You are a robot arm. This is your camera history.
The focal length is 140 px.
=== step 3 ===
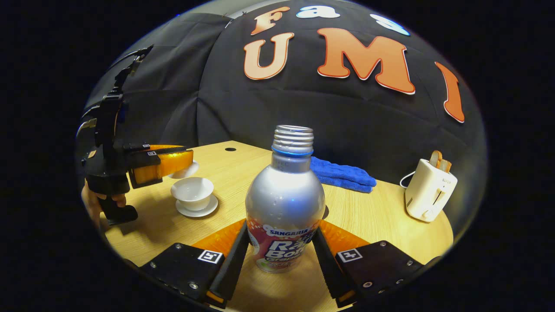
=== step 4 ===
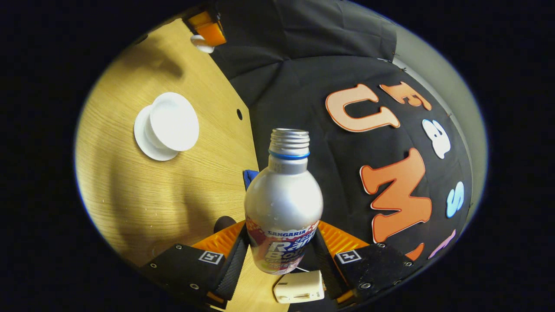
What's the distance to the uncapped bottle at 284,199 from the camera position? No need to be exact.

78 mm

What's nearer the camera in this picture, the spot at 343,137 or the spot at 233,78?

the spot at 343,137

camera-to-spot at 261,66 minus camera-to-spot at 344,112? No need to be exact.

135 mm

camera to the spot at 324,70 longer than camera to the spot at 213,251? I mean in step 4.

yes

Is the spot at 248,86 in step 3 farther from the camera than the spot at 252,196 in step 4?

yes

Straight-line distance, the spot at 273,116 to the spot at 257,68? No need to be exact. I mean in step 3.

256 mm

